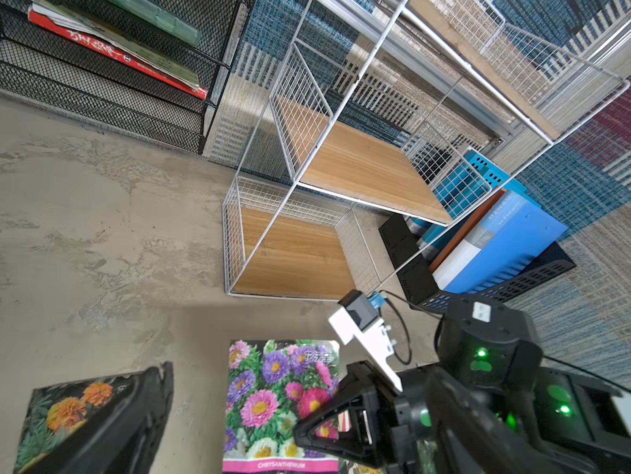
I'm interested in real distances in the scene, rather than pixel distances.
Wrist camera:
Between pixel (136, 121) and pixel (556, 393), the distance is 696 millimetres.
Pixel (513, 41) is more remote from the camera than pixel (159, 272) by 198 millimetres.
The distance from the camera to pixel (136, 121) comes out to 493 millimetres.
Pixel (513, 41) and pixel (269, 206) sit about 630 millimetres from each other.
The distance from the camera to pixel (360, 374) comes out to 289 millimetres.
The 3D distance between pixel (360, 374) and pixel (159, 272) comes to 320 millimetres.
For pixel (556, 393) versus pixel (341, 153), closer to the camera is pixel (556, 393).
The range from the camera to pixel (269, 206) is 613 millimetres.
